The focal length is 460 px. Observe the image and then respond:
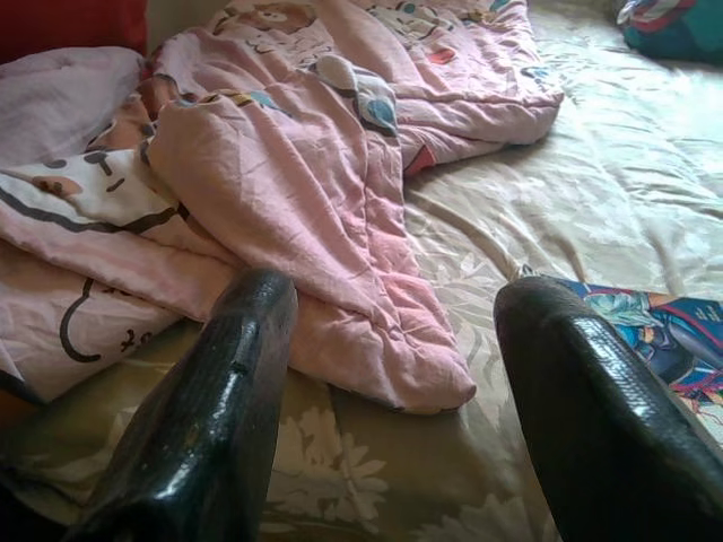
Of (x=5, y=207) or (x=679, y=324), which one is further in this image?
(x=679, y=324)

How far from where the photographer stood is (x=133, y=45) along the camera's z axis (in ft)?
2.186

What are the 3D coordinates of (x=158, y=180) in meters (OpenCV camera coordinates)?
(-0.166, -0.073, 0.368)

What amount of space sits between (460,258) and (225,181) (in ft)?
0.717

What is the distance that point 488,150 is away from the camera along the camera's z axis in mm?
567

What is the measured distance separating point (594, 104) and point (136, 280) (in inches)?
30.78

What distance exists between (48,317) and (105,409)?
7.1 centimetres

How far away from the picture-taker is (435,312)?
349 millimetres

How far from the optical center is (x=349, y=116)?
440mm

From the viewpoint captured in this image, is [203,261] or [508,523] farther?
[203,261]

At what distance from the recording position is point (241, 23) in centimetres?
81.4

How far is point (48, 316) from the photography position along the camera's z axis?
0.950 ft

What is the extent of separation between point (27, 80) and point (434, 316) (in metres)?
0.434

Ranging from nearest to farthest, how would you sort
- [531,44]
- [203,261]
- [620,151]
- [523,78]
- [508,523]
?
[508,523] → [203,261] → [620,151] → [523,78] → [531,44]

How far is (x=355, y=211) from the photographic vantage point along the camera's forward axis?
0.400 meters

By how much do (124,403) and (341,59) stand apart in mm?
386

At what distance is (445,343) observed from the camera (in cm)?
31.7

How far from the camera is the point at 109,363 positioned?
0.988 ft

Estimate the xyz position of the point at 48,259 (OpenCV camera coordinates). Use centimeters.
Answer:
(-21.2, -0.7, 30.4)

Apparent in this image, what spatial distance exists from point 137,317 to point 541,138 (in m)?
0.555

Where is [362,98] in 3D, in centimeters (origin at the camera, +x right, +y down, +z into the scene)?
(0.0, -17.2, 45.5)

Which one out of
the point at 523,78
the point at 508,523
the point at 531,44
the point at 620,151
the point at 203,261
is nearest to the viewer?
the point at 508,523
